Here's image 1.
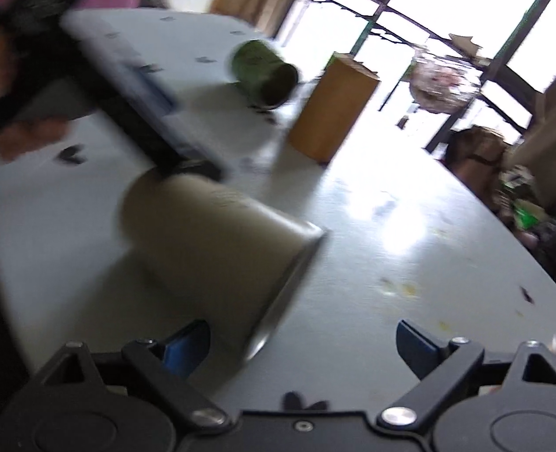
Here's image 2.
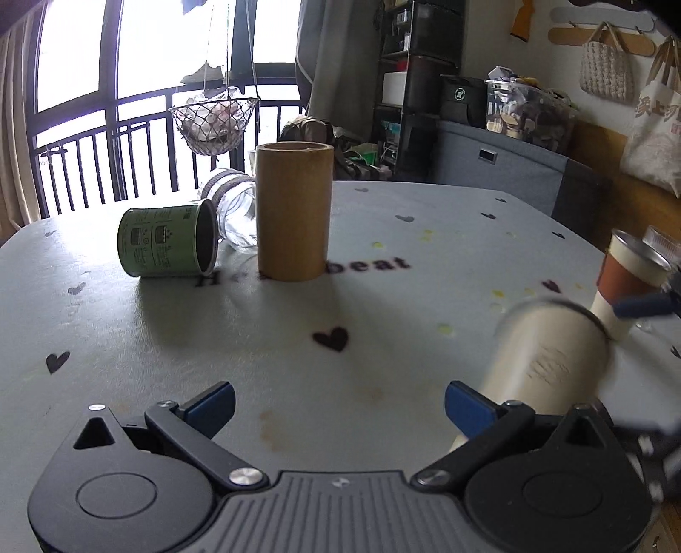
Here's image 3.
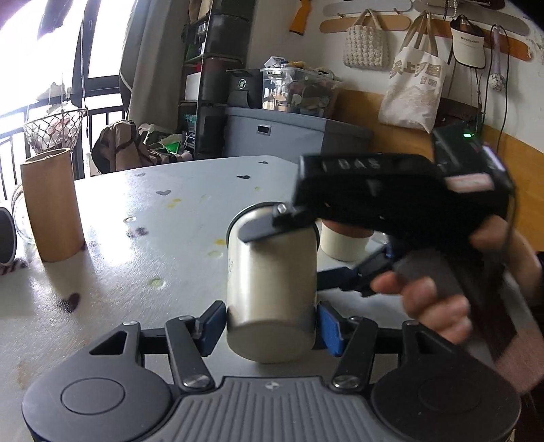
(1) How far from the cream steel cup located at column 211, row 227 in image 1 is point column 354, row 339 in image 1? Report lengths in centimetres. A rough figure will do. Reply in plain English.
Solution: The real-world distance between point column 354, row 339 in image 1 and the cream steel cup located at column 211, row 227 in image 1 is approximately 14 centimeters.
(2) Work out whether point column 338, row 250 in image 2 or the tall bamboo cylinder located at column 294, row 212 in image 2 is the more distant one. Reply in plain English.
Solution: Comparing how far point column 338, row 250 in image 2 and the tall bamboo cylinder located at column 294, row 212 in image 2 are from the camera, the farther is point column 338, row 250 in image 2.
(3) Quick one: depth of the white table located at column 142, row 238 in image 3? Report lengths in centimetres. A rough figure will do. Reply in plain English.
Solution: The white table located at column 142, row 238 in image 3 has a depth from the camera of 28 centimeters.
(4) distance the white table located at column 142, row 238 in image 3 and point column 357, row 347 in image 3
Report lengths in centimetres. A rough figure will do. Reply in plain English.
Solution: distance from the white table located at column 142, row 238 in image 3 to point column 357, row 347 in image 3 is roughly 28 centimeters
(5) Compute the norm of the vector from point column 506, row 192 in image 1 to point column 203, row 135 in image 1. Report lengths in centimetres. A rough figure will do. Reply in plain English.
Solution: The vector from point column 506, row 192 in image 1 to point column 203, row 135 in image 1 has a length of 116 centimeters.
